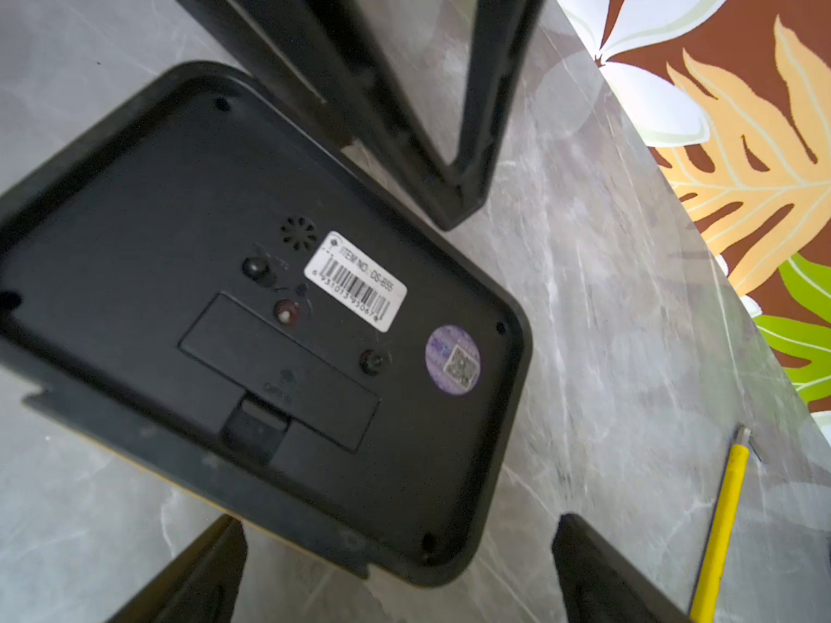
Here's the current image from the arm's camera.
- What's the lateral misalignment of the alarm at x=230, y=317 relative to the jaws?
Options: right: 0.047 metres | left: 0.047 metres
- left: 0.047 metres
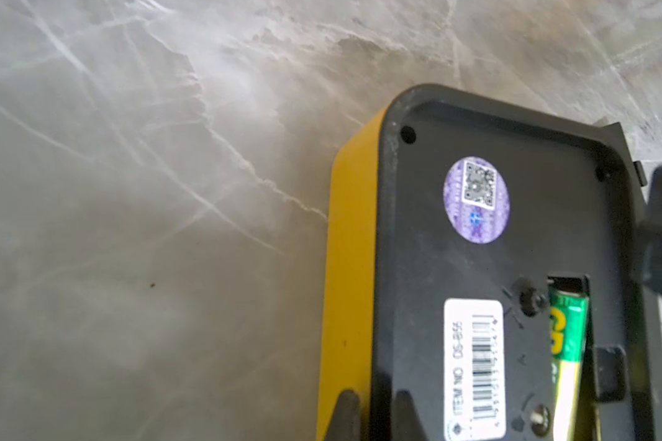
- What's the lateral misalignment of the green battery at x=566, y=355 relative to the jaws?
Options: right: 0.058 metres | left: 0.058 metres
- right: 0.058 metres
